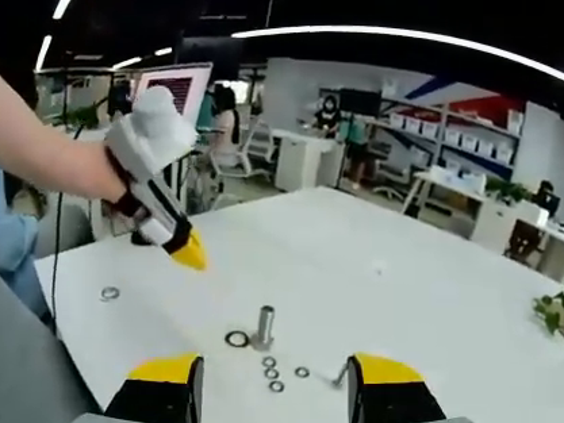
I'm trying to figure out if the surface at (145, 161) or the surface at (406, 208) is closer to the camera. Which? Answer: surface at (145, 161)
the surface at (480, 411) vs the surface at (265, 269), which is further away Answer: surface at (265, 269)
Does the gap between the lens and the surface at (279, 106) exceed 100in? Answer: Yes
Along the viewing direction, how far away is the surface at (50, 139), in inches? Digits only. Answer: 7.1
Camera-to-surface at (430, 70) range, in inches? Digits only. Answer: 172.9
